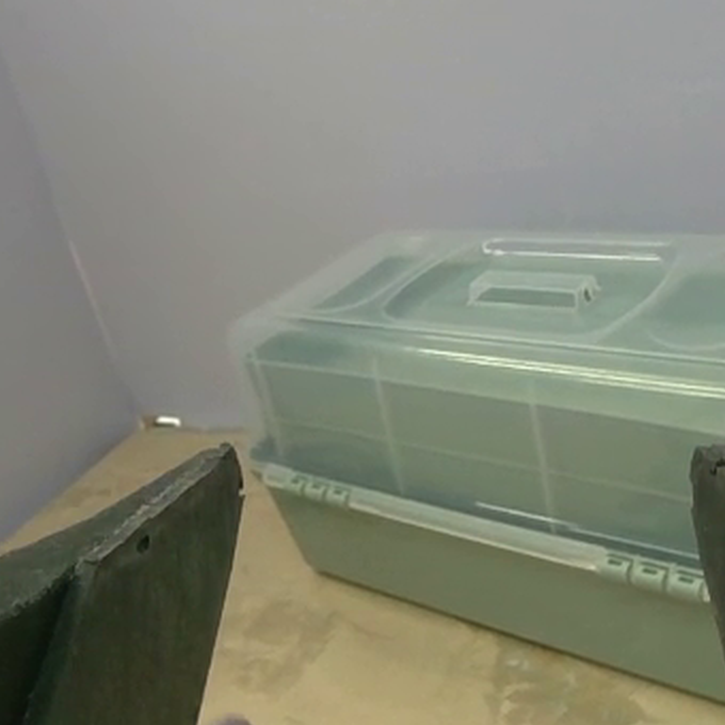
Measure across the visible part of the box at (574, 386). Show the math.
True size ≈ 26.4 cm
Opposite edges: (571, 651), (577, 237)
Size in the image = sqrt((577 - 571)^2 + (651 - 237)^2) = 414 px
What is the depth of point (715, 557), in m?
0.135
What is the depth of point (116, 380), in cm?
102.5
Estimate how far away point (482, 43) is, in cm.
71.6
